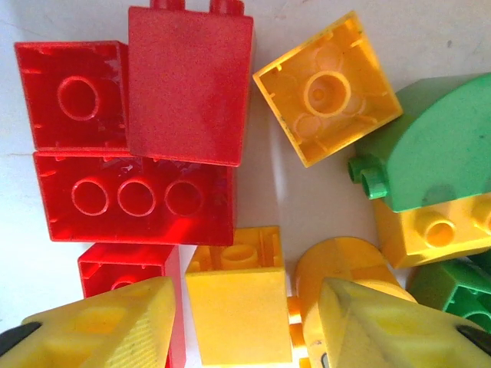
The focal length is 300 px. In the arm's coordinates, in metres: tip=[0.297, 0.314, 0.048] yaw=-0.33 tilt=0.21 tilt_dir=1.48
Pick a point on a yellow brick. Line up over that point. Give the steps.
Yellow brick: pixel (235, 283)
Spot straight below the gripper: (248, 288)
Error right in the image: about -0.004 m
Error up in the image: about 0.002 m
Image right, in the arm's axes = (cos(yaw), sin(yaw)) = (cos(-0.33), sin(-0.33)) = (0.946, -0.324)
Image up, in the arm's axes = (-sin(yaw), cos(yaw)) = (0.324, 0.946)
Move = error right * image right + error up * image up = -0.004 * (0.946, -0.324) + 0.002 * (0.324, 0.946) = (-0.003, 0.003) m
Goal = tip + move = (0.297, 0.314) + (-0.003, 0.003) = (0.294, 0.317) m
Length of the move = sqrt((-0.003)^2 + 0.003^2) = 0.004 m
Lined up to begin with (within 0.02 m)? 0.004 < 0.02, so yes
